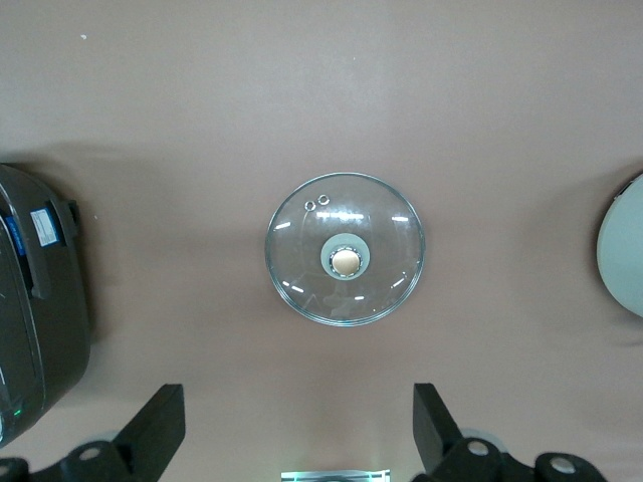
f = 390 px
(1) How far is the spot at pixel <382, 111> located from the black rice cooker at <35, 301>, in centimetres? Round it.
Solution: 51 centimetres
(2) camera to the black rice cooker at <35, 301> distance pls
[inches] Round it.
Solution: 18 inches
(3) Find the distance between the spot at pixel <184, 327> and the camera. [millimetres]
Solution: 619 millimetres
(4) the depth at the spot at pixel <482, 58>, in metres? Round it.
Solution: 0.52 metres
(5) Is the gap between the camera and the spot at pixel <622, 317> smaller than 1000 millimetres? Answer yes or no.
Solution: Yes
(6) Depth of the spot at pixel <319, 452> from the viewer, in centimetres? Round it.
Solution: 67 centimetres
